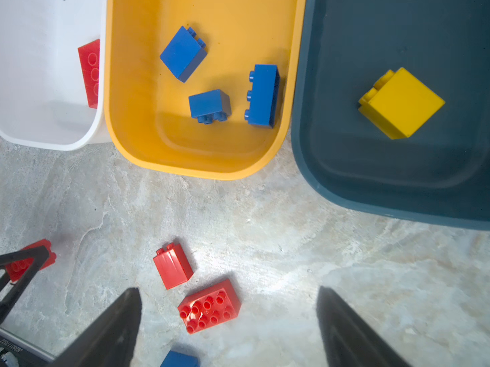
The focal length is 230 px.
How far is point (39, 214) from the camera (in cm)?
32.9
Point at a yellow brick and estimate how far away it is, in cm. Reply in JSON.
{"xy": [398, 104], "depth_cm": 16.8}
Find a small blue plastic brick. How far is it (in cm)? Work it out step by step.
Position in the image: (184, 54)
Edge pixels: (170, 70), (195, 39)
Size in pixels = sqrt((195 - 170)**2 + (70 - 39)**2) = 40 px
Real size ~ 3.8 cm
Distance from the camera = focal length * real size / size in pixels = 230 * 3.8 / 40 = 21.9 cm
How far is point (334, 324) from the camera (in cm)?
7.9
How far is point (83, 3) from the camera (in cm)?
27.6
